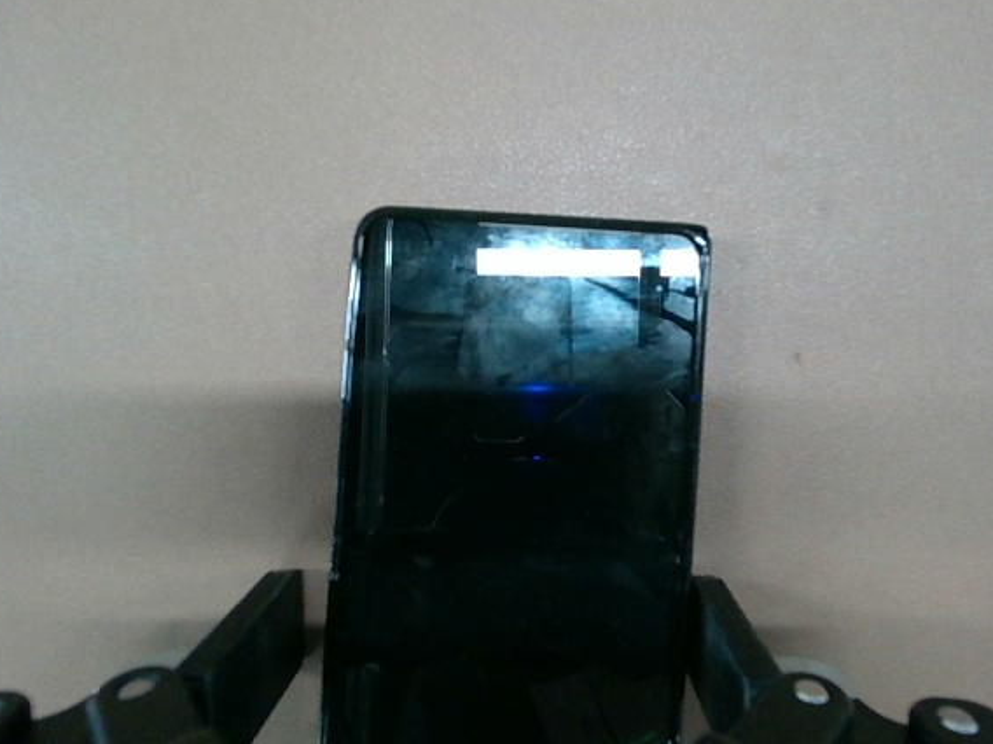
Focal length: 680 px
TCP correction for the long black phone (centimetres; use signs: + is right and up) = (+0.8, +3.7)
